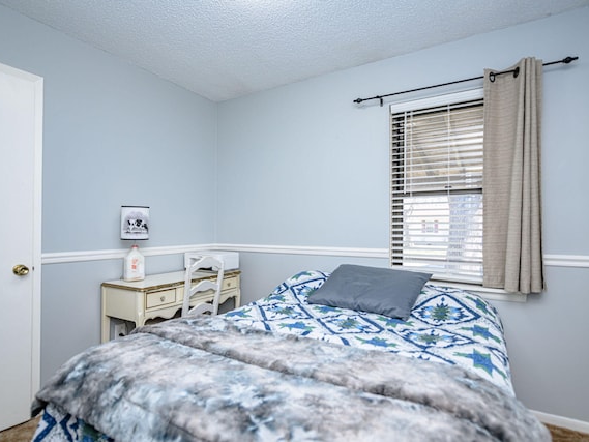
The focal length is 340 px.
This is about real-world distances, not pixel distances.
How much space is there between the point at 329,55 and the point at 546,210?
6.11 feet

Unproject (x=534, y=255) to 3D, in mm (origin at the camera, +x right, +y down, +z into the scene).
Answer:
(1473, 210, 2131)

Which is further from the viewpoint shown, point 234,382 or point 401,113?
point 401,113

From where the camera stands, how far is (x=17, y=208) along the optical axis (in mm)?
2089

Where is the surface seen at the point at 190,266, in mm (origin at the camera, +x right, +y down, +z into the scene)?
(-743, 327, 2408)

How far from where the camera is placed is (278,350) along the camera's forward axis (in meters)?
1.31

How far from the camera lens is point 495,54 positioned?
2347 mm

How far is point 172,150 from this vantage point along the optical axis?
312 cm

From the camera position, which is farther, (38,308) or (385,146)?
(385,146)

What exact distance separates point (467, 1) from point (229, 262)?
2.60 meters

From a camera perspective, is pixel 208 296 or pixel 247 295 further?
pixel 247 295

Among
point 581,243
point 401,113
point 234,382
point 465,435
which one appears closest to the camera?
point 465,435

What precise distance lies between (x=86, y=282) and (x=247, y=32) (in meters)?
2.12

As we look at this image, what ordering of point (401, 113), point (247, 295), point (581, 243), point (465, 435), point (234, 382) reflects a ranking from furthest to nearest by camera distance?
point (247, 295) → point (401, 113) → point (581, 243) → point (234, 382) → point (465, 435)

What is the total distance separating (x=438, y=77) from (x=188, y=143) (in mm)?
2246

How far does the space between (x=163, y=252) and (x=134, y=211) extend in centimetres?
48

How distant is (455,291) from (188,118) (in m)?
2.75

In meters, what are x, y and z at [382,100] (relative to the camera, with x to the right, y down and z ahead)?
(0.70, -0.95, 2.72)

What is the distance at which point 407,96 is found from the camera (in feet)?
8.68

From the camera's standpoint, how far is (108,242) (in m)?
2.59

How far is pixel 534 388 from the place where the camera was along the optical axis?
2.21m

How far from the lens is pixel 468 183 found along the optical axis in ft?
8.01

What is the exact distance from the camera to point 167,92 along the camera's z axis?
10.1 ft
